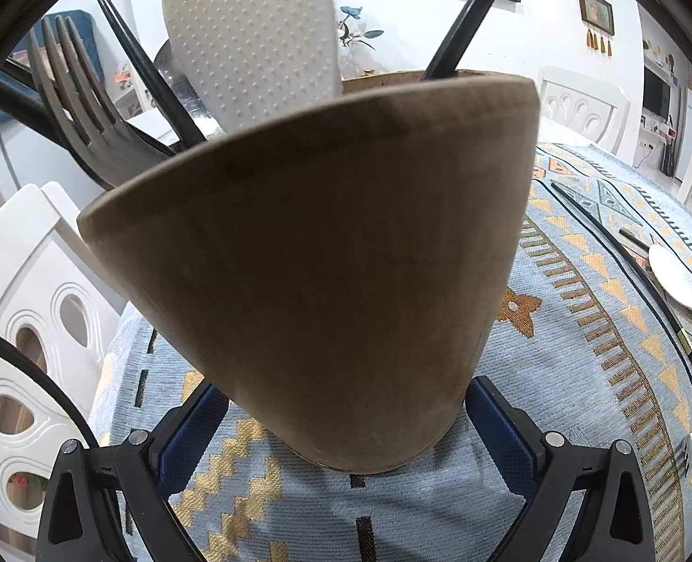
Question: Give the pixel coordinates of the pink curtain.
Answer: not found

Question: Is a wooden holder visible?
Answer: yep

